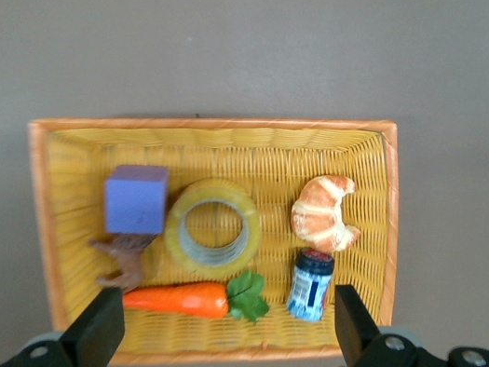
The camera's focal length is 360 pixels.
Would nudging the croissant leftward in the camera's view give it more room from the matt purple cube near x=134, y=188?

no

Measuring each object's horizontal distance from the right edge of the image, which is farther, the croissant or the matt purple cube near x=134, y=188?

the matt purple cube

